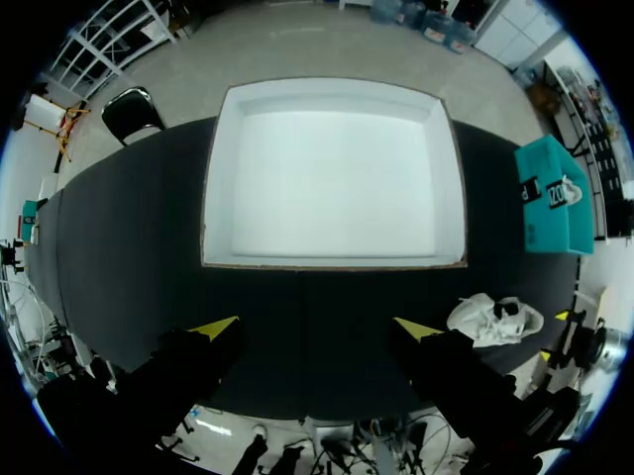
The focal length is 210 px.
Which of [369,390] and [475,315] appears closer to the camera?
[475,315]

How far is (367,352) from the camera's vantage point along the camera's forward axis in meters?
0.35

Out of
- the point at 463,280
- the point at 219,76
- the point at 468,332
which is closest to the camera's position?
the point at 468,332

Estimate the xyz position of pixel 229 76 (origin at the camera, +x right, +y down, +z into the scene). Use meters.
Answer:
(-0.244, -0.459, 0.398)

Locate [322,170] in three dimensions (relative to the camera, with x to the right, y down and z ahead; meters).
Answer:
(0.007, -0.126, 0.348)

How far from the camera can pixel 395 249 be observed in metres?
0.35

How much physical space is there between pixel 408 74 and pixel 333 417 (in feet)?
2.99

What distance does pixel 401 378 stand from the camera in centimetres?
35.0

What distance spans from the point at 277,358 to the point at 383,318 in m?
0.21

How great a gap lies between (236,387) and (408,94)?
660mm

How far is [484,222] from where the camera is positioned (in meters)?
0.35

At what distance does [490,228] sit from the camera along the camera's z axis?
0.35 m

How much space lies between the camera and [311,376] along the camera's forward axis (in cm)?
35.0

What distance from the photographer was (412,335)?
8.5 cm

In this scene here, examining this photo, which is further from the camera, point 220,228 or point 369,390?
point 369,390

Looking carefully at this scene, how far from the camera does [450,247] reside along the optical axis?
294 millimetres

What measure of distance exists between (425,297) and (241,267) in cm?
32.4

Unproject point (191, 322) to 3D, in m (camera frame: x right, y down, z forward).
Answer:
(-0.259, 0.161, 0.350)

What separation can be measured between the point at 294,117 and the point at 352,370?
50.3 cm

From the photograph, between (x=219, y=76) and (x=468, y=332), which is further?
(x=219, y=76)

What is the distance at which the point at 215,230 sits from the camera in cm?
28.1

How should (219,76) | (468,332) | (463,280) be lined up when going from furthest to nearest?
1. (219,76)
2. (463,280)
3. (468,332)

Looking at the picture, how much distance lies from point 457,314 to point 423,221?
7.53 inches
